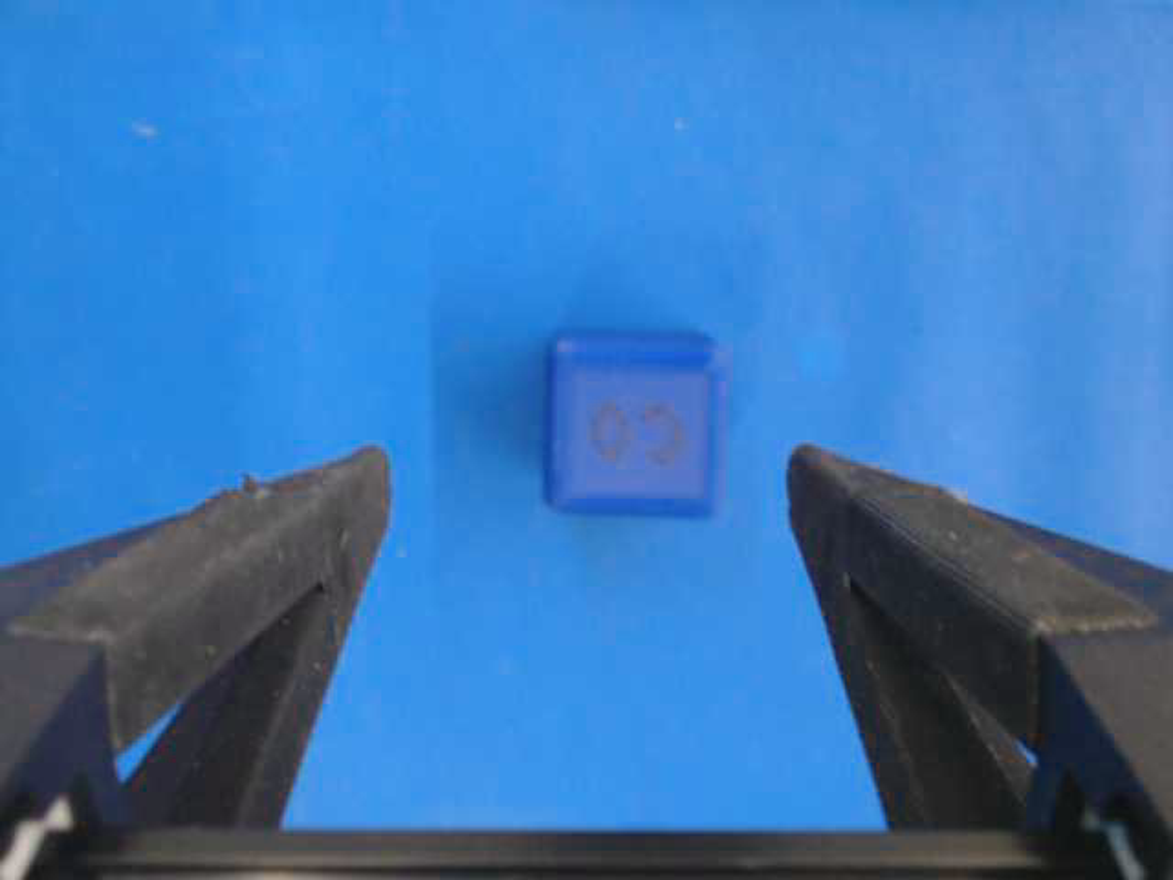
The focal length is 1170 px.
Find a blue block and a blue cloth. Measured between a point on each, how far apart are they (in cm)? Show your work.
Blue block: at (635, 422), depth ≈ 26.7 cm
Blue cloth: at (589, 164), depth ≈ 30.1 cm
Gap in the image plane ≈ 6.8 cm
Depth gap = 30.1 − 26.7 = 3.4 cm
Distance = √(gap in the image plane² + depth gap²) = √(6.8² + 3.4²) = 7.6 cm
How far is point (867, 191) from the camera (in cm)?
30.2
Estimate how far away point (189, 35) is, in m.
0.294
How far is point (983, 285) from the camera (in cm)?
30.5
